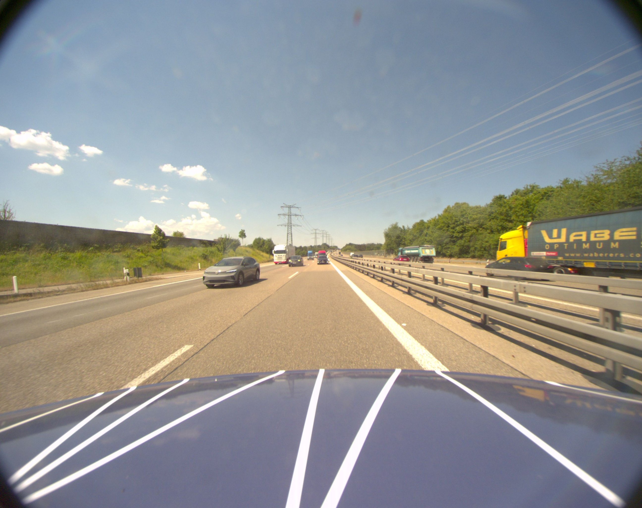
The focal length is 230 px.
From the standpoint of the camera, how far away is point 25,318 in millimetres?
7150

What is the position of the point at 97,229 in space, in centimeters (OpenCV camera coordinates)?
(-2745, -330, 2759)

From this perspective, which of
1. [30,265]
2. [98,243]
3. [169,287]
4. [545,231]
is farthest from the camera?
[98,243]

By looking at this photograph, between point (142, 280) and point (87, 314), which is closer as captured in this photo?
point (87, 314)

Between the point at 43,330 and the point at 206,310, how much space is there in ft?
12.1

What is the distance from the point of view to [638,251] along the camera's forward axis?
433 inches

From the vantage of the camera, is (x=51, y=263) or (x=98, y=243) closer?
(x=51, y=263)

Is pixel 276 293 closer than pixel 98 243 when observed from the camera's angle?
Yes

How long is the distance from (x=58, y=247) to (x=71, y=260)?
93.7 inches

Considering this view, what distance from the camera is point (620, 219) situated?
1169cm

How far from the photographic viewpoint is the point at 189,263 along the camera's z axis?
3682cm

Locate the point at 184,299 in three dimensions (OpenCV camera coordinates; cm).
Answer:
(-580, 181, 951)

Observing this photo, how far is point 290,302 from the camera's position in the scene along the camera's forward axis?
26.3ft

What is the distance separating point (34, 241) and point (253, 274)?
24.8 meters

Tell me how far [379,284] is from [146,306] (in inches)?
411

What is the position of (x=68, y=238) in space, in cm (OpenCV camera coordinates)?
(-2770, -196, 2459)

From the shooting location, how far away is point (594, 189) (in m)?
30.8

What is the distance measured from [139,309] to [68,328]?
197cm

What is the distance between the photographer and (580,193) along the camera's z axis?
29.5m

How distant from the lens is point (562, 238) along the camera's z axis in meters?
14.5

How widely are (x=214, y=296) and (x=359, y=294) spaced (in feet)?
20.6

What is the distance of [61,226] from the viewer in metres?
24.0

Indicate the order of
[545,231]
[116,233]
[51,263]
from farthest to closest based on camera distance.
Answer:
[116,233] > [51,263] > [545,231]
